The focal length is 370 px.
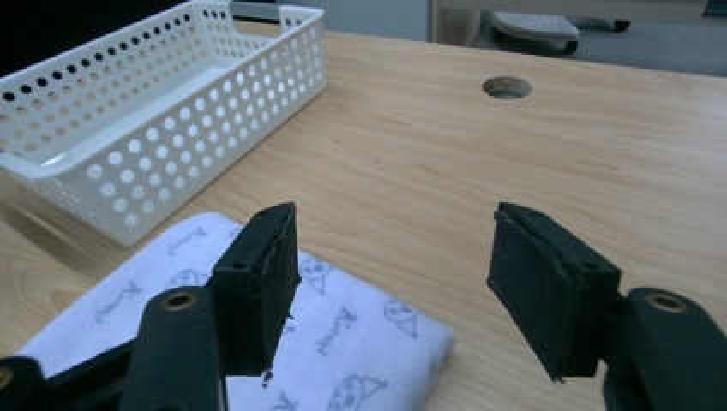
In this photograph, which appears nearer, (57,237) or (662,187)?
(662,187)

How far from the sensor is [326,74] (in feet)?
1.491

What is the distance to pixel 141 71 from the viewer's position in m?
0.430

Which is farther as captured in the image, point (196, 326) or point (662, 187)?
point (662, 187)

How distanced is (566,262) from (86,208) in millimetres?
286

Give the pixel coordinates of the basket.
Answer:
[155,110]

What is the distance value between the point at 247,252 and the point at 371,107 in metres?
0.334

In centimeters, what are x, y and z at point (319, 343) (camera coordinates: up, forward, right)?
(-6.9, 18.5, -2.1)

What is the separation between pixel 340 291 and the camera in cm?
20.6

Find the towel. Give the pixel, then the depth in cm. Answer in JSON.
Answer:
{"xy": [343, 341], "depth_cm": 18.4}

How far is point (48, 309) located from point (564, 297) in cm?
31.1

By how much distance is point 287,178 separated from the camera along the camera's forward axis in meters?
0.318

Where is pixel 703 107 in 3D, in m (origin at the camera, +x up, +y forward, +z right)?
(0.087, 0.328, 0.302)

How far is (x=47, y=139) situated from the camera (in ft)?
1.221

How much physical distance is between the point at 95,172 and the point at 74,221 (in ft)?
0.354

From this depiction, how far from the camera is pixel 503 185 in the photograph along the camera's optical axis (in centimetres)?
28.4

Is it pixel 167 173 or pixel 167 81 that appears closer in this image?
pixel 167 173

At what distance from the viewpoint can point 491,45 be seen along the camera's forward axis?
66.85 inches

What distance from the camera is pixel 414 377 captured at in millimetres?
162
